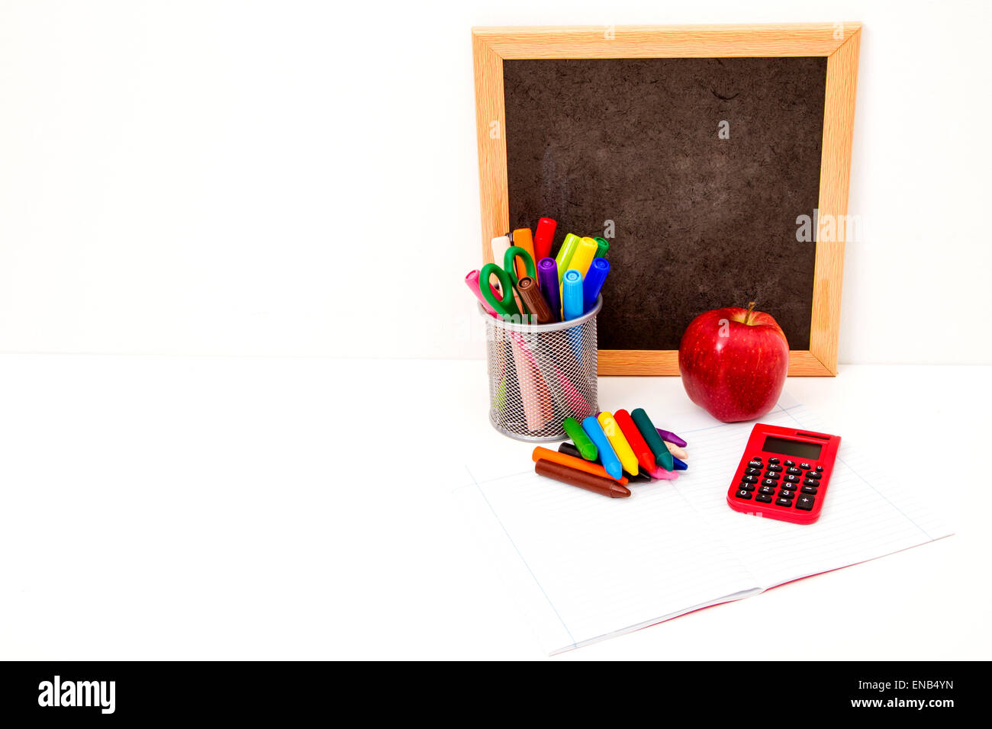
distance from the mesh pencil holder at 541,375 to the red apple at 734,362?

About 14.3 centimetres.

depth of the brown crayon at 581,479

The depth is 100.9 centimetres.

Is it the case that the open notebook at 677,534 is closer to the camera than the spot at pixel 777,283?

Yep.

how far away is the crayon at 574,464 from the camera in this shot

About 102.2 centimetres.

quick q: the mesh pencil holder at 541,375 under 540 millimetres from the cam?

Nope.

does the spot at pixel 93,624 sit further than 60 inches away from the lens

Nope.

